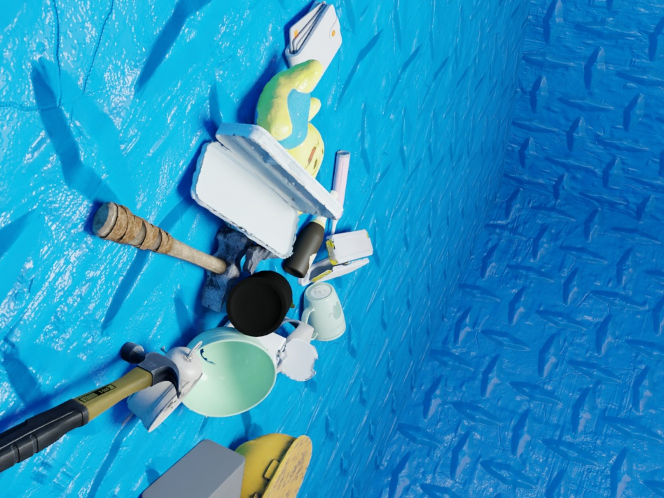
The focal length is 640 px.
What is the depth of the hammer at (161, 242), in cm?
82.6
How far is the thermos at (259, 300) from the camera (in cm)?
100.8
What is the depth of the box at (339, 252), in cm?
137.0
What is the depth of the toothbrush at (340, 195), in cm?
130.8
